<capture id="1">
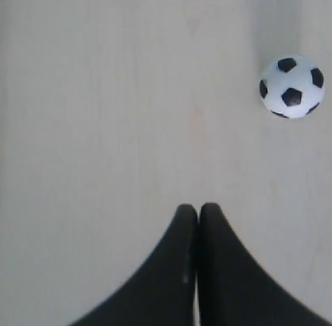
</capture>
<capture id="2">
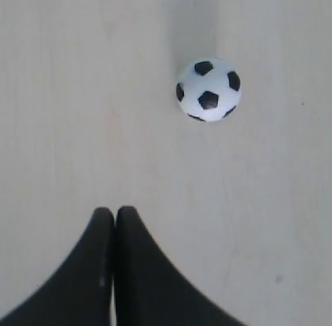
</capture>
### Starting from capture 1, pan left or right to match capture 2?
right

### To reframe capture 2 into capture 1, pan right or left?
left

